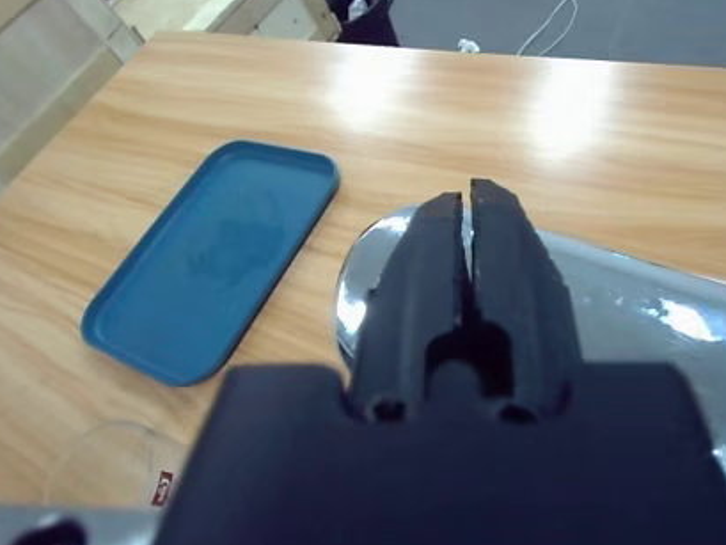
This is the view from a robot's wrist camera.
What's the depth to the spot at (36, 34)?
Roughly 36.3 in.
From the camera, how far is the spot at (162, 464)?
Roughly 16.5 in.
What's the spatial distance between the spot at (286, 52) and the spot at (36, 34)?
Roughly 20.5 in.
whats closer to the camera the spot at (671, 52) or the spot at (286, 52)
The spot at (286, 52).
